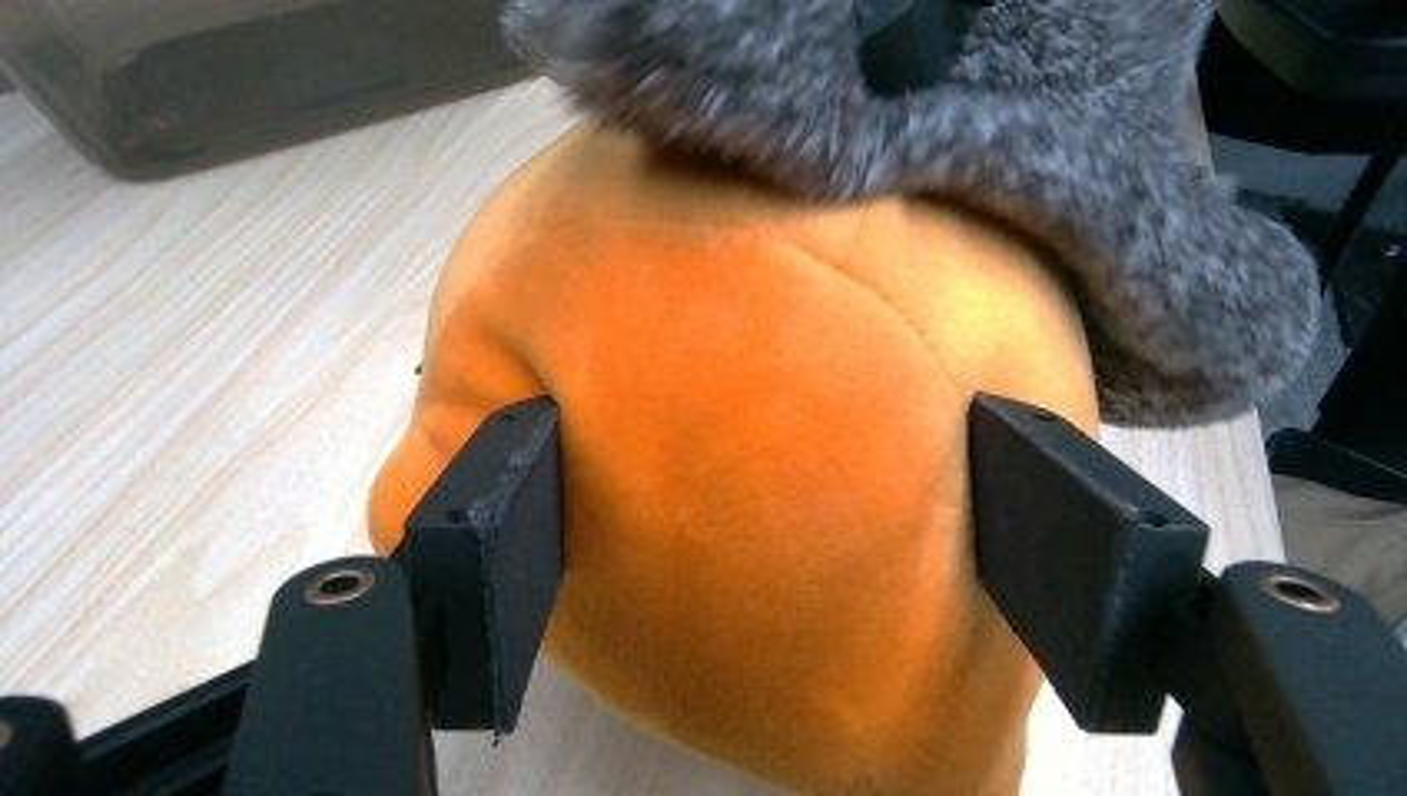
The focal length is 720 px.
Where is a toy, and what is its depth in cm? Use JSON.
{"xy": [794, 257], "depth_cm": 8.7}
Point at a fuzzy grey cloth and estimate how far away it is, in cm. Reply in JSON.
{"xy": [1036, 140], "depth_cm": 9.4}
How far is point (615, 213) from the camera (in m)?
0.084
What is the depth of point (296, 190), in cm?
27.0
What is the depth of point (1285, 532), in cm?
27.4
